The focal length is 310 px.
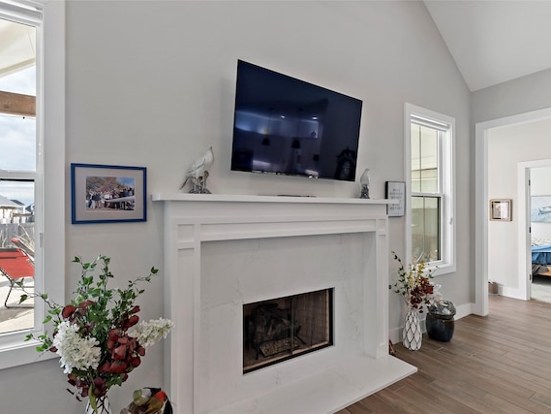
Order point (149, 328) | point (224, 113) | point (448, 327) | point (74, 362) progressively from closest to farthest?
point (74, 362) → point (149, 328) → point (224, 113) → point (448, 327)

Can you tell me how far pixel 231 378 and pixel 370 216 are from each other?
1625 millimetres

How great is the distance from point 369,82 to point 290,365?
2.51 meters

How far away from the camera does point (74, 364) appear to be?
1223mm

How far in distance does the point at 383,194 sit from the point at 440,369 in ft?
5.11

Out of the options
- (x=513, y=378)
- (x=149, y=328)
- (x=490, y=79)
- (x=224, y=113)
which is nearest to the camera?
(x=149, y=328)

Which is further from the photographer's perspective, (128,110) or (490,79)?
(490,79)

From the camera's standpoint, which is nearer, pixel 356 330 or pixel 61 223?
pixel 61 223

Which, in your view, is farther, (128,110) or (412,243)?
(412,243)

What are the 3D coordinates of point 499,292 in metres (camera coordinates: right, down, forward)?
(3.54, 1.35, 4.94)

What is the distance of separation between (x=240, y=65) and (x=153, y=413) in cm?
194

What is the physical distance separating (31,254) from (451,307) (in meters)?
3.49

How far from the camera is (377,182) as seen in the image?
117 inches

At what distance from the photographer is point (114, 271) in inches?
67.1

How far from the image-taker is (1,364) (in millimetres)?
1445

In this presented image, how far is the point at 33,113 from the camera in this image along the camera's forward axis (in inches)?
62.4

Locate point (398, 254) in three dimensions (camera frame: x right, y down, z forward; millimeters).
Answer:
(1227, 473, 3117)

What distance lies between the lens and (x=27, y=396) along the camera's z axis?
1.51 m

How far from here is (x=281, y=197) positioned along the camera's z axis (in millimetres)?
2092

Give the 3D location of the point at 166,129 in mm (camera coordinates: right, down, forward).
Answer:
(-648, -459, 1856)

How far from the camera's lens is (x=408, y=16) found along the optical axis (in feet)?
10.6

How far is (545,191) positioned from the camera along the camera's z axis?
7.34 metres

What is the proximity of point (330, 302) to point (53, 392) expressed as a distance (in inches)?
75.2
